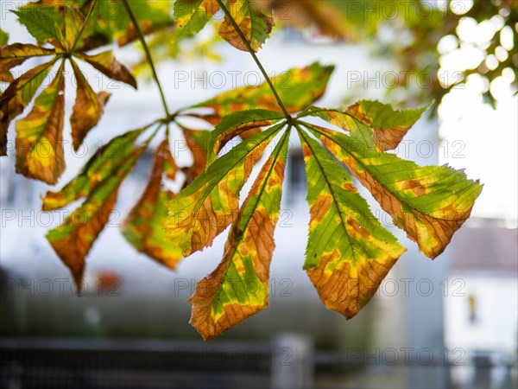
[INFO] the green leaflet located at (243, 255) observed depth: 0.609 m
[INFO] the spot at (342, 115) z distance from camera: 0.583 m
[INFO] distance the spot at (402, 178) to the green leaflet located at (243, 255): 0.123 m
